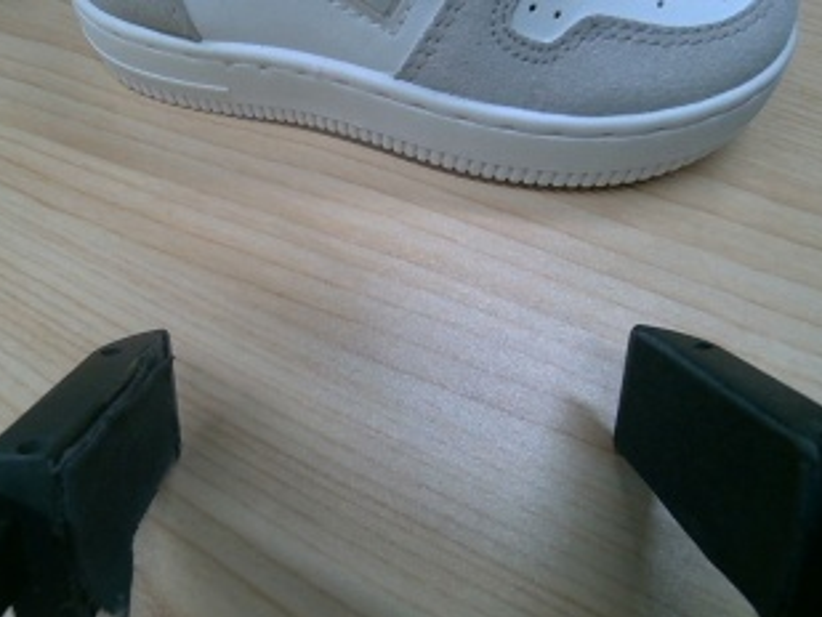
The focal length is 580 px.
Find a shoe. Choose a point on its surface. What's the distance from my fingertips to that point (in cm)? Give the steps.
Where the fingertips would meet: at (395, 363), depth ≈ 11.2 cm
Shoe: at (528, 91), depth ≈ 11.5 cm
Forward = object depth - fingertip depth = 11.5 - 11.2 = 0.3 cm
Right of the fingertips ≈ 2.7 cm
Down from the fingertips ≈ -5.4 cm
Straight-line distance = √(forward² + right² + down²) = √(0.3² + 2.7² + (-5.4)²) = 6.0 cm
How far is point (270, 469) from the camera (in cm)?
10.3
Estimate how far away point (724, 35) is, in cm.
11.2
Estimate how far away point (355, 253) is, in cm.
12.6
